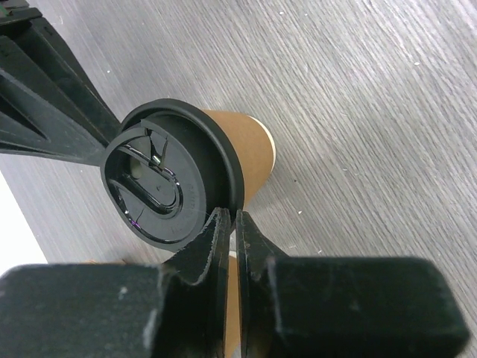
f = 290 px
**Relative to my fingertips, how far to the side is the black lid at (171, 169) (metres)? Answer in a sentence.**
The lateral move that lines the hand up with the black lid at (171, 169) is 0.031m to the left.

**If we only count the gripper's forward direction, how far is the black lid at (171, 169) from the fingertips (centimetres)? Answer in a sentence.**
Counting only the direction the gripper points, the black lid at (171, 169) is ahead of the jaw tips by 1.9cm.

